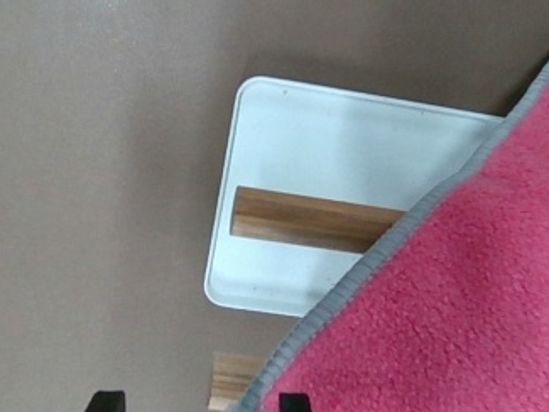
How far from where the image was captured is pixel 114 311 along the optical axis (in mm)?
306

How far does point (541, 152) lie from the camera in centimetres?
22.0

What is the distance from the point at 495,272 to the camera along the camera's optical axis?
0.18 metres

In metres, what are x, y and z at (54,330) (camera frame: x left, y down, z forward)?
(0.104, 0.059, 0.307)

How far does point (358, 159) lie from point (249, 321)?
0.09 m

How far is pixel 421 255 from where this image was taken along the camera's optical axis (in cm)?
18.0

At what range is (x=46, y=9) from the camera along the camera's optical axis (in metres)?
0.26

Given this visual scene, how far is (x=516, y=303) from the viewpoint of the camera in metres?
0.18

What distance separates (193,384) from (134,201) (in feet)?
0.32

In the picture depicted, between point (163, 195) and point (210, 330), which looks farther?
point (210, 330)

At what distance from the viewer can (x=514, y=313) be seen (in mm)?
178

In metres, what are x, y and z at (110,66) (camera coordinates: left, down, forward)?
(0.070, -0.059, 0.273)

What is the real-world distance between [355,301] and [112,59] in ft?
0.52

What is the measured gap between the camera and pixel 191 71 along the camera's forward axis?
0.28 metres

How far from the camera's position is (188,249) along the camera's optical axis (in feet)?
0.98

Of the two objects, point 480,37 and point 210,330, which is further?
point 210,330

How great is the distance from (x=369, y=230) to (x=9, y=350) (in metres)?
0.20

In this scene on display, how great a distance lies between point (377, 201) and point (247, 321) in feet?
0.28

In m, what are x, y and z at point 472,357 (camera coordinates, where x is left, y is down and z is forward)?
(-0.051, 0.039, 0.173)

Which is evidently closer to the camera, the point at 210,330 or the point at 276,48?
the point at 276,48

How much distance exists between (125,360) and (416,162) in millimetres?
165
